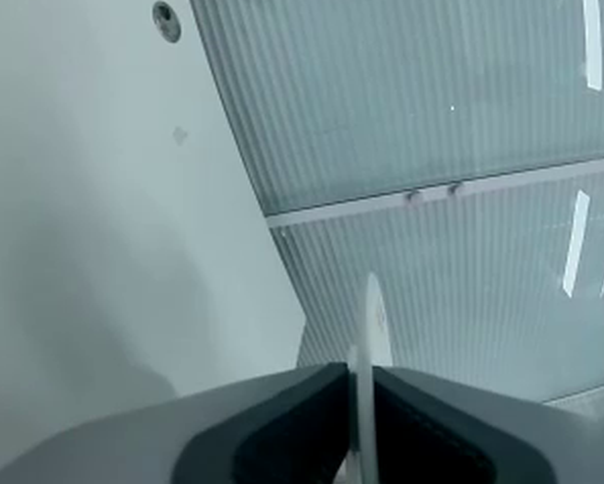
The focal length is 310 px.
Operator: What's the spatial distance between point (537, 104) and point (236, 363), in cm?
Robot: 78.3
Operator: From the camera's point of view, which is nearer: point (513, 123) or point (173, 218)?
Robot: point (173, 218)
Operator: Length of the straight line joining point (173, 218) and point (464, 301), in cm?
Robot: 78.1
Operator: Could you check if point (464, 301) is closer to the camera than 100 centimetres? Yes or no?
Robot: Yes.
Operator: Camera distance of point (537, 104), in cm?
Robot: 49.9
